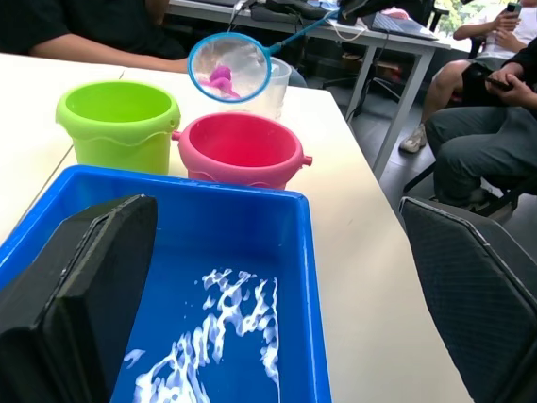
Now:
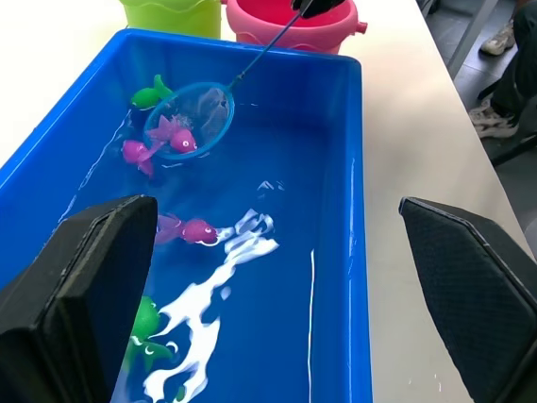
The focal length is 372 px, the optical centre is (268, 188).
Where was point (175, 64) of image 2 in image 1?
hidden
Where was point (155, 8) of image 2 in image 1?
[105, 141]
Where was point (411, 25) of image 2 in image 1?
[344, 143]
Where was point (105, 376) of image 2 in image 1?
on the gripper
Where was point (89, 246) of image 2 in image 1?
on the gripper
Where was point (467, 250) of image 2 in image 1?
on the gripper
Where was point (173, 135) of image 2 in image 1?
hidden
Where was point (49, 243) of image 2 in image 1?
on the gripper
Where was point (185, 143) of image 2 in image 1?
hidden
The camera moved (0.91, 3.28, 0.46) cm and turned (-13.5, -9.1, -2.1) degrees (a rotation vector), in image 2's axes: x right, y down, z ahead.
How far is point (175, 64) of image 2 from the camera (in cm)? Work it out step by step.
In image 1: hidden, so can't triangulate
Depth ≈ 27.5 cm
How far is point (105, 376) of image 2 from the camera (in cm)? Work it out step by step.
In image 1: it moves with the camera, so can't triangulate
Depth ≈ 6.3 cm
